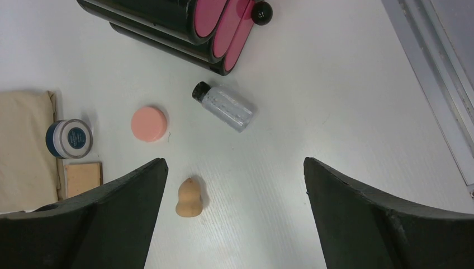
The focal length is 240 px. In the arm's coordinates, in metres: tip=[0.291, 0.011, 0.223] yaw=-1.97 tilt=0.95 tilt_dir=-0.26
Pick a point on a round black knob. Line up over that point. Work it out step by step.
Round black knob: pixel (262, 17)
Spot straight below the gripper: (261, 153)
Offset right in the picture ≈ 0.006 m
Offset up in the picture ≈ 0.185 m
Picture right, in the arm's axes = (cos(yaw), sin(yaw)) = (cos(-1.97), sin(-1.97)) = (-0.389, -0.921)
Picture up, in the arm's axes = (-sin(yaw), cos(yaw)) = (0.921, -0.389)
Move = offset right × picture right + offset up × picture up = 0.006 × (-0.389, -0.921) + 0.185 × (0.921, -0.389) = (0.168, -0.077) m
Target = tip + move = (0.291, 0.011) + (0.168, -0.077) = (0.459, -0.066) m
Length of the move = √(0.168² + (-0.077)²) = 0.185 m
Lined up before moving (within 0.02 m)? 0.185 ≥ 0.02, so no
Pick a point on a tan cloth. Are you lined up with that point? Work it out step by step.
Tan cloth: pixel (28, 168)
Spot straight below the gripper: (261, 153)
Offset right in the picture ≈ -0.393 m
Offset up in the picture ≈ -0.027 m
Picture right, in the arm's axes = (cos(yaw), sin(yaw)) = (cos(-1.97), sin(-1.97)) = (-0.389, -0.921)
Picture up, in the arm's axes = (-sin(yaw), cos(yaw)) = (0.921, -0.389)
Move = offset right × picture right + offset up × picture up = -0.393 × (-0.389, -0.921) + (-0.027) × (0.921, -0.389) = (0.128, 0.372) m
Target = tip + move = (0.291, 0.011) + (0.128, 0.372) = (0.419, 0.383) m
Length of the move = √(0.128² + 0.372²) = 0.393 m
Lined up (within 0.02 m)? 0.393 ≥ 0.02, so no
